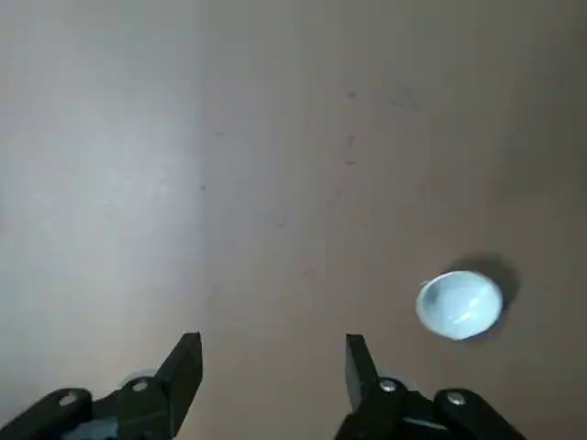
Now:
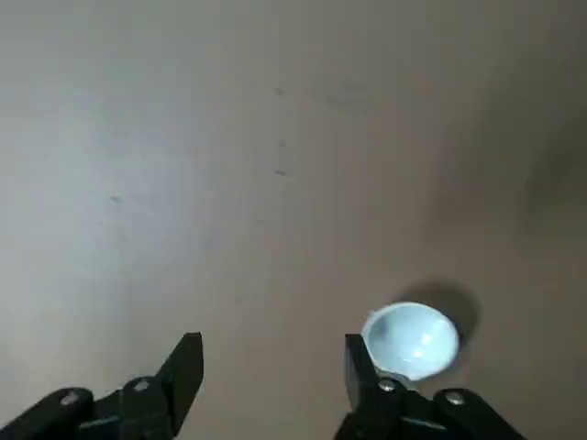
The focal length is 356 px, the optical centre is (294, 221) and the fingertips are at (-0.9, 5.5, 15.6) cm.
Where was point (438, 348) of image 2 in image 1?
[484, 310]
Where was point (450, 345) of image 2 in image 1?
[495, 307]
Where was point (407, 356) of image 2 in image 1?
[456, 317]
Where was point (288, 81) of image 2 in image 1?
[358, 86]
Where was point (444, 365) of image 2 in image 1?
[488, 325]
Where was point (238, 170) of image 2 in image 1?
[310, 162]
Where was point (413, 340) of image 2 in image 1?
[462, 303]
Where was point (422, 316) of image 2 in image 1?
[471, 282]
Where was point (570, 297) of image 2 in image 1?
out of view
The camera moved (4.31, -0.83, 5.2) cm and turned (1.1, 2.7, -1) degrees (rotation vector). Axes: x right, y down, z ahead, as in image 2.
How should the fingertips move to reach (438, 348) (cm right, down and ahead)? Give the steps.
Match in image 1: (484, 310)
Lens distortion: small
Without the rotation = (484, 310) rotated by (-1.1, -2.7, 1) degrees = (462, 318)
Parallax in y = 318 − 348 = -30 px
Pixels from centre = 318 − 221 = 97 px
Depth = (focal length × move down − pixels from centre × move ahead) / parallax = (356 × (-0.83) − 97 × 5.2) / (-30) = (-295.48 − 504.4) / (-30) = -799.88 / (-30) = 26.7 cm
Right of the camera = (x − centre x) × depth / focal length = (438 − 294) × 26.7 / 356 = 10.8 cm
Down from the camera = (y − centre y) × depth / focal length = (348 − 221) × 26.7 / 356 = 9.5 cm
Offset = (right, down, depth) − fingertips = (10.8, 9.5, 26.7) − (-0.9, 5.5, 15.6) = (11.7, 4.0, 11.1) cm
If I closed now, would that point be between the fingertips? no
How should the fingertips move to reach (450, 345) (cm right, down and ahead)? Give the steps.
Match in image 1: (495, 307)
Lens distortion: small
Without the rotation = (495, 307) rotated by (-1.1, -2.7, 1) degrees = (473, 315)
Parallax in y = 315 − 345 = -30 px
Pixels from centre = 315 − 221 = 94 px
Depth = (focal length × move down − pixels from centre × move ahead) / parallax = (356 × (-0.83) − 94 × 5.2) / (-30) = (-295.48 − 488.8) / (-30) = -784.28 / (-30) = 26.1 cm
Right of the camera = (x − centre x) × depth / focal length = (450 − 294) × 26.1 / 356 = 11.4 cm
Down from the camera = (y − centre y) × depth / focal length = (345 − 221) × 26.1 / 356 = 9.1 cm
Offset = (right, down, depth) − fingertips = (11.4, 9.1, 26.1) − (-0.9, 5.5, 15.6) = (12.3, 3.6, 10.5) cm
If I closed now, would that point be between the fingertips? no
